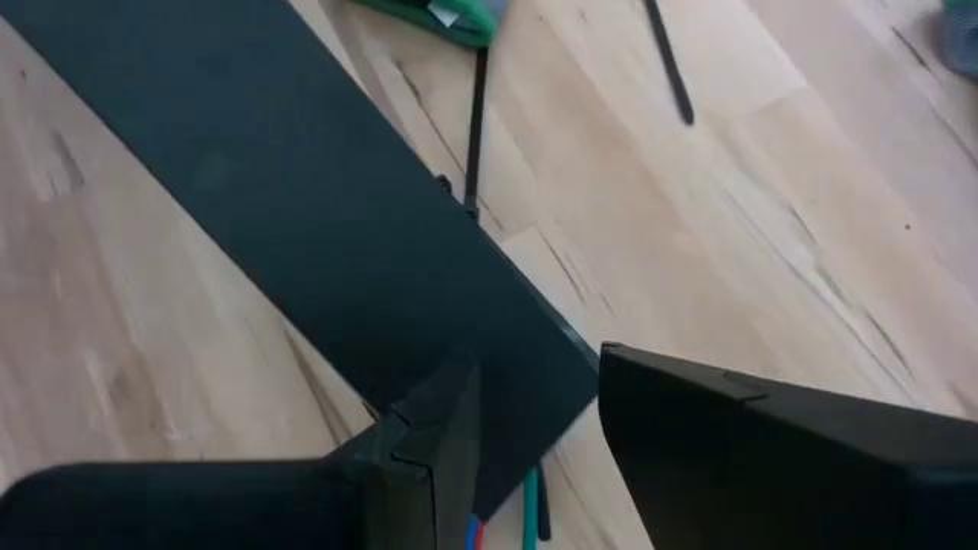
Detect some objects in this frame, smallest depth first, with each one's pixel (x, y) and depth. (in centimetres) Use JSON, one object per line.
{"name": "black strap", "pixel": [544, 527], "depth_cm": 17.2}
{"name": "green marker", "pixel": [531, 485], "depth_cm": 17.4}
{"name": "black strap", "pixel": [476, 129], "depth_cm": 20.6}
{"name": "black strap", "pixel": [683, 103], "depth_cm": 21.5}

